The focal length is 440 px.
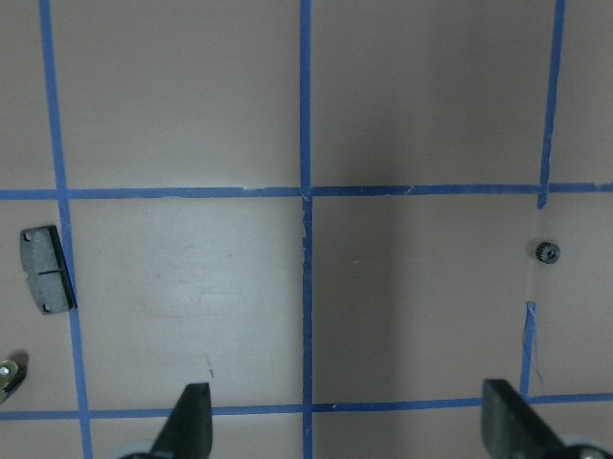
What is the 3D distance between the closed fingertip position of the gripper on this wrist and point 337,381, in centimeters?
34.1

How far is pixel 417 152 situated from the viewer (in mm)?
439

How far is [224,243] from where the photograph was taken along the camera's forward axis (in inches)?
17.66

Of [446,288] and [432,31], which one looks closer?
[432,31]

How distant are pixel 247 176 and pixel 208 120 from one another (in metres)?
0.064

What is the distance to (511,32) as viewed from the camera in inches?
16.59

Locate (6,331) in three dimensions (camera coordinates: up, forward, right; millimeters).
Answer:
(-107, 457, -315)

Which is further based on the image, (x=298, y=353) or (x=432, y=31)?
(x=298, y=353)

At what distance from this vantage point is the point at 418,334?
1.564 ft

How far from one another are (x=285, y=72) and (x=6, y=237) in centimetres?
32.1

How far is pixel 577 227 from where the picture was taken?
1.515ft

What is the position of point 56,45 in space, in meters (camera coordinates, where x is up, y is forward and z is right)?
(0.169, 0.406, -0.234)

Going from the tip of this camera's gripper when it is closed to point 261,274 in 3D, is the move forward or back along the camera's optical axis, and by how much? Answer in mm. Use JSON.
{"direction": "forward", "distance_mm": 296}

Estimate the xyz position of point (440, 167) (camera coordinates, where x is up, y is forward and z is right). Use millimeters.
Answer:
(61, 443, 129)

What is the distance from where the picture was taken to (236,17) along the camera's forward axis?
408 mm

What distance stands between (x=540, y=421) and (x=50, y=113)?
1.503 ft

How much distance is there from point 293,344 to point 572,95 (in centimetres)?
37.8

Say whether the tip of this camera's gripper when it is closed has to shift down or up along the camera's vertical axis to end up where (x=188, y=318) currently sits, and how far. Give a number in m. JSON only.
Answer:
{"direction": "down", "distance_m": 0.036}

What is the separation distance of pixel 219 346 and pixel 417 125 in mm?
305

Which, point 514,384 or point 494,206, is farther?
point 514,384

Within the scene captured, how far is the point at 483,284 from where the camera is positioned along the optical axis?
1.540 feet

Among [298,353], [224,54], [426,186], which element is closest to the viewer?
[224,54]

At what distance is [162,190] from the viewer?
0.436 m

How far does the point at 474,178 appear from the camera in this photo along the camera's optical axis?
44.7 centimetres

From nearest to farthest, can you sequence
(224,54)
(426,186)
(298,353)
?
(224,54)
(426,186)
(298,353)

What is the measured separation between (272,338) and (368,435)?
159 mm

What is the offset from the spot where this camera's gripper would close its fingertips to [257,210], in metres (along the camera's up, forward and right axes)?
(0.076, 0.283, -0.065)
